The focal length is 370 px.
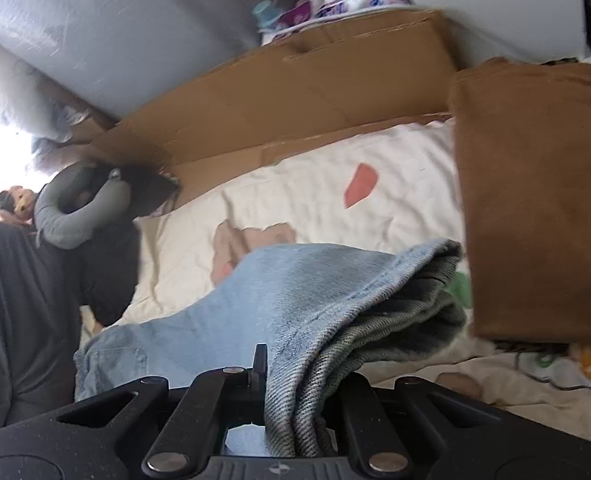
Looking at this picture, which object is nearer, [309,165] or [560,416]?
[560,416]

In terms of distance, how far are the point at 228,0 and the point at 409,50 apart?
0.363m

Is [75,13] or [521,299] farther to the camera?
[75,13]

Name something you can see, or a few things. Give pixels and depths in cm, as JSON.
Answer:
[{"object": "grey neck pillow", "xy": [83, 210], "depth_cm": 85.2}, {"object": "folded brown cloth", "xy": [563, 205], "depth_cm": 32.9}]

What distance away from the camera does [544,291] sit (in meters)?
0.341

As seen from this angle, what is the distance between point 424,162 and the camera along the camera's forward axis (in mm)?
553

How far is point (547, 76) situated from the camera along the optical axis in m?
0.360

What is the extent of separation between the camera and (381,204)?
578mm

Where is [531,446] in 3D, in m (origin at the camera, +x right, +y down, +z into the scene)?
(0.047, 0.039, 0.053)

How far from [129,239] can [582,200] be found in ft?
2.980

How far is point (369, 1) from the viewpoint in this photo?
1.540ft

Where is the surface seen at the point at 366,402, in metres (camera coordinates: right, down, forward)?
(0.017, 0.038, 0.081)

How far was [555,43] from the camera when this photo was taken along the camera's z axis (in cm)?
37.4

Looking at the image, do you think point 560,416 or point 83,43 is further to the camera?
point 83,43

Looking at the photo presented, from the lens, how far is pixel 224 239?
744 mm

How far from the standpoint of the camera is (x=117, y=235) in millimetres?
853

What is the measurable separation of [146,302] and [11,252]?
46.7cm

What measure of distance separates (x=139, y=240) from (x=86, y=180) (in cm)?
30.9
